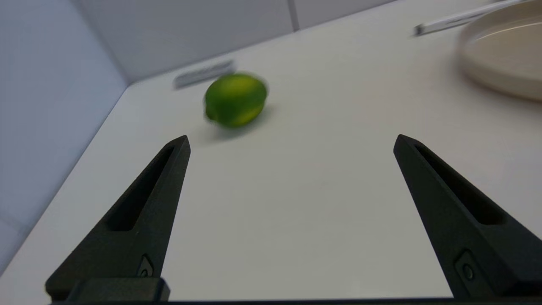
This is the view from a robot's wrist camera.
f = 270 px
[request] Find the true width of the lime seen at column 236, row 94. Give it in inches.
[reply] Roughly 2.9 in.
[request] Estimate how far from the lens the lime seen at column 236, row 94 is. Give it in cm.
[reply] 33.3 cm, roughly.
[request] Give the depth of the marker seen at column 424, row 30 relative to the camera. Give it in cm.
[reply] Maybe 43.4 cm.
